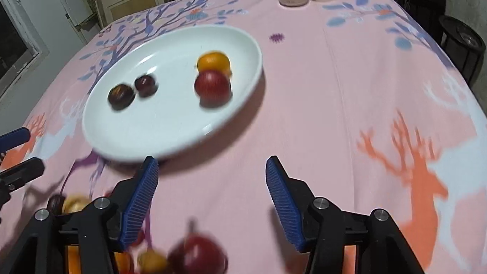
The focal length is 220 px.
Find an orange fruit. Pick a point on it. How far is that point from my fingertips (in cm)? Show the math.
Where the fingertips would meet: at (214, 165), depth: about 12.9 cm
Orange fruit: at (212, 60), depth: about 26.6 cm
Forward = object depth - fingertip depth = 26.6 - 12.9 = 13.7 cm
Right of the fingertips: about -0.2 cm
Down from the fingertips: about -9.1 cm
Distance = sqrt(forward^2 + right^2 + down^2) = sqrt(13.7^2 + (-0.2)^2 + (-9.1)^2) = 16.4 cm
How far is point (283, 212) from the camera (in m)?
0.09
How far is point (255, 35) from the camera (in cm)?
35.4
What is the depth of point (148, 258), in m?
0.13
